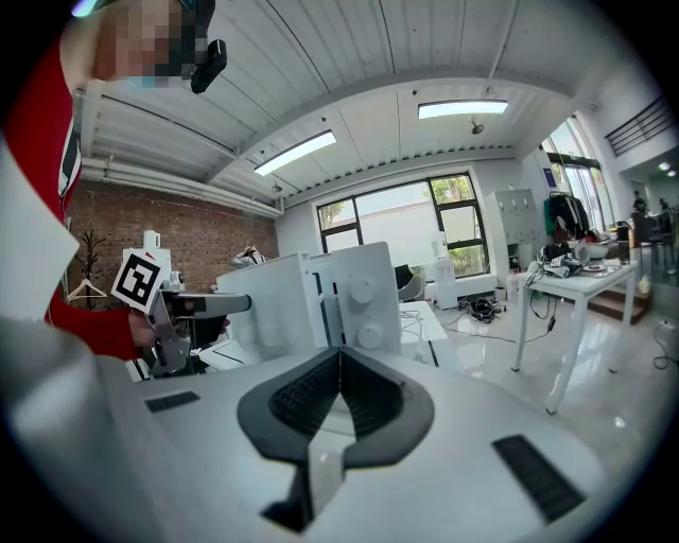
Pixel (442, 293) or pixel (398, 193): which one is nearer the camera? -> Pixel (442, 293)
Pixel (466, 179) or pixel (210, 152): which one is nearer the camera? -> Pixel (210, 152)
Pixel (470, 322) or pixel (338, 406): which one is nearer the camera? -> Pixel (338, 406)
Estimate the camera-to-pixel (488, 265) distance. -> 2.48 m
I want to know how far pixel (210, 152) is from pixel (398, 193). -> 3.37 m
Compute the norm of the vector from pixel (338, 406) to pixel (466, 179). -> 4.10 m
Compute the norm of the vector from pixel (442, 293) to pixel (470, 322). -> 0.71 m
